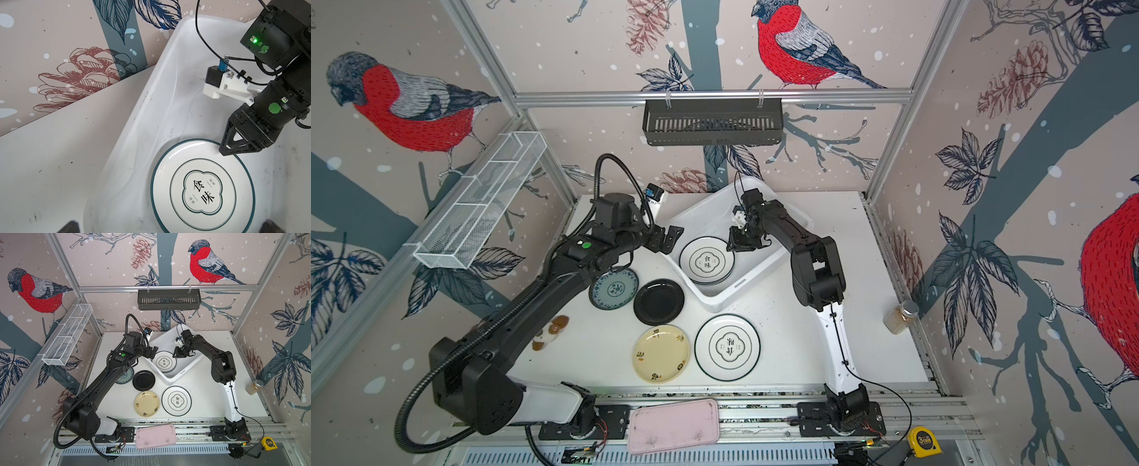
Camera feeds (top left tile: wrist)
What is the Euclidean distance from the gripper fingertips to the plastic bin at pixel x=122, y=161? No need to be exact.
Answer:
The fingertips are 16 cm from the plastic bin at pixel x=122, y=161.
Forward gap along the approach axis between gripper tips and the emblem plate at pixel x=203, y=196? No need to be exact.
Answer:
That'd be 18 cm.
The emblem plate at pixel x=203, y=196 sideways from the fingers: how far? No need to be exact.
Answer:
It comes to 7 cm right.
